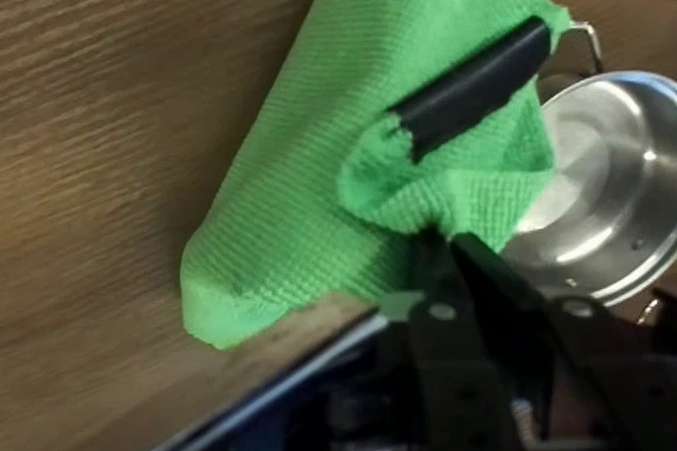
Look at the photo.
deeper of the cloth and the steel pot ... the steel pot
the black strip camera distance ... 0.17 m
